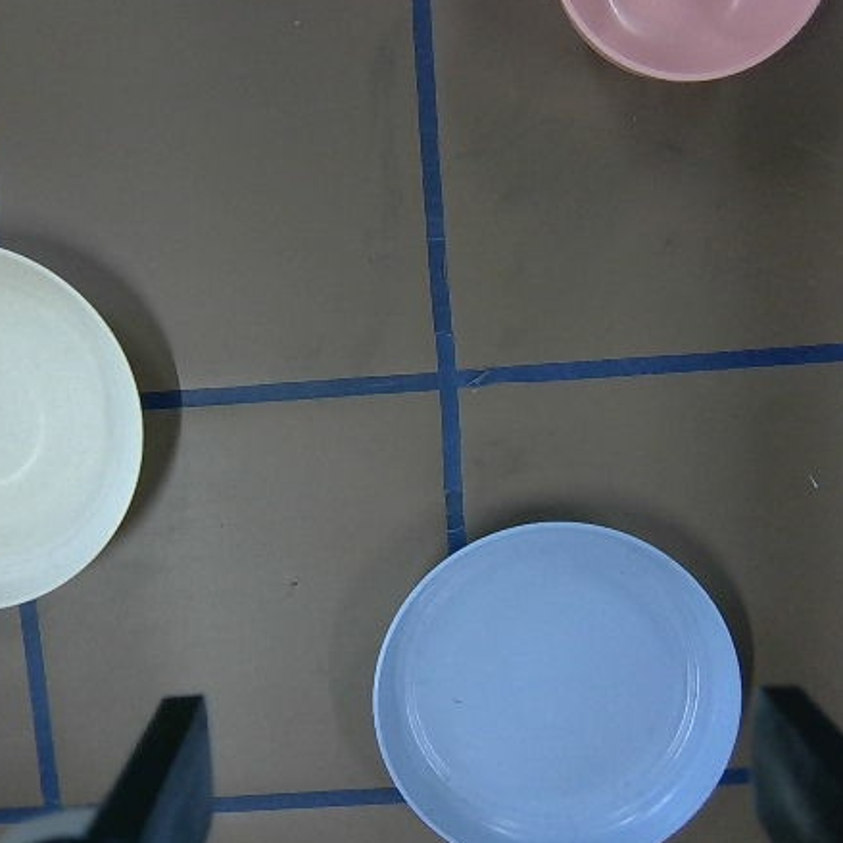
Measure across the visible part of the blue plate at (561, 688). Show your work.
Real span ~ 20.3 cm
Edges: (375, 686), (740, 686)
Span in the image = 740 - 375 = 365 px
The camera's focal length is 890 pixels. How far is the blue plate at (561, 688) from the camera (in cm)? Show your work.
Depth = focal length * real span / span in the image = 890 * 20.3 / 365 = 49.5 cm
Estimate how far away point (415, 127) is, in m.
0.480
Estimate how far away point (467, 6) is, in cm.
47.3
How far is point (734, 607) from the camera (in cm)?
50.6
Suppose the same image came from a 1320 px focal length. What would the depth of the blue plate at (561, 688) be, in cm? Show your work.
Depth = focal length * real span / span in the image = 1320 * 20.3 / 365 = 73.4 cm
